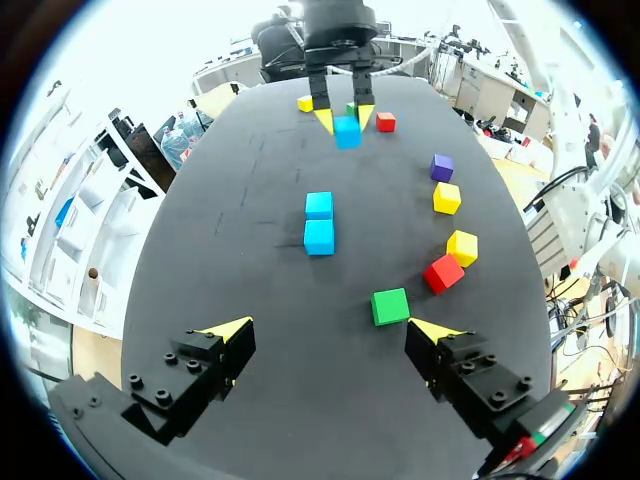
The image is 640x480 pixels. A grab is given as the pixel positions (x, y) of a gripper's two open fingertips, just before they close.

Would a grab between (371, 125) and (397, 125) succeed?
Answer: Yes

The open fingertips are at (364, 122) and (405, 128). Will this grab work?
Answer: Yes

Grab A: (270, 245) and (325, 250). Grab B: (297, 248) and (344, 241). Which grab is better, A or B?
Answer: B

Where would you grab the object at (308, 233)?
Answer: [[299, 242], [343, 241]]

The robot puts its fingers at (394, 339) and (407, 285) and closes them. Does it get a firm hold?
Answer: Yes

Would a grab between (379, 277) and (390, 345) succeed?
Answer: Yes

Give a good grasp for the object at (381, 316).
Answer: [[362, 314], [411, 305]]

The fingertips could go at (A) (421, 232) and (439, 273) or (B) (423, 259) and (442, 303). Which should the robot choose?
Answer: B

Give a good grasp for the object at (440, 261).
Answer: [[417, 271], [461, 282]]

